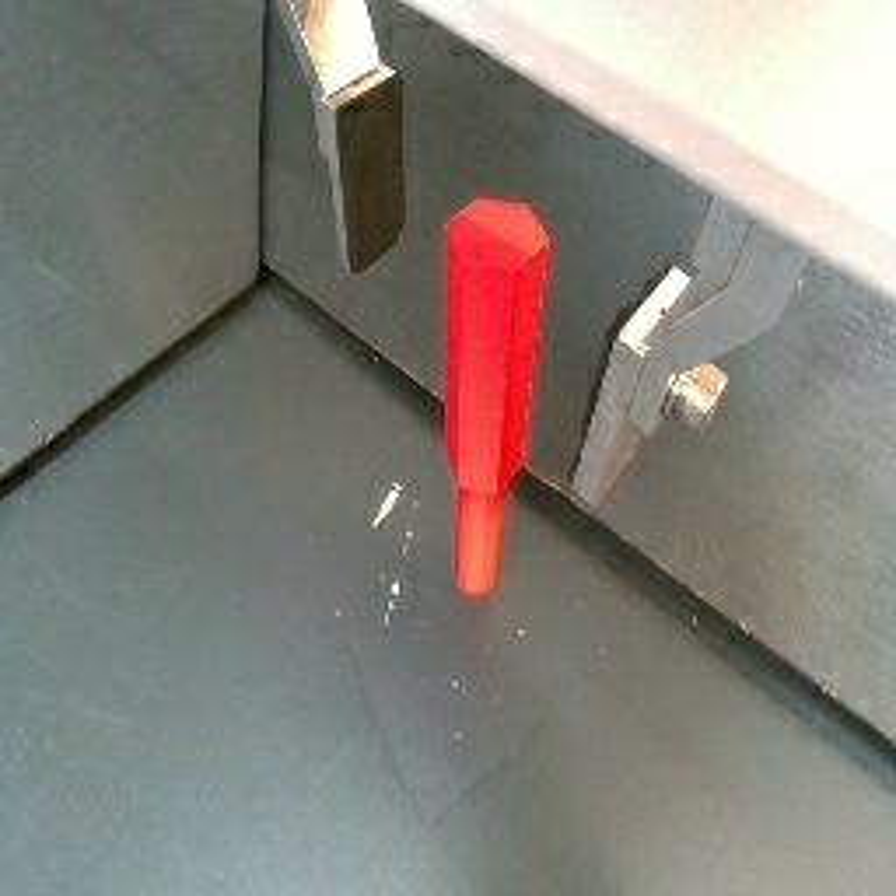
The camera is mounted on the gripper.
[request] Teleop here, how wide is the red peg seen at 488,393 so I can set the jaws?
[reply] Somewhere near 2.2 cm.
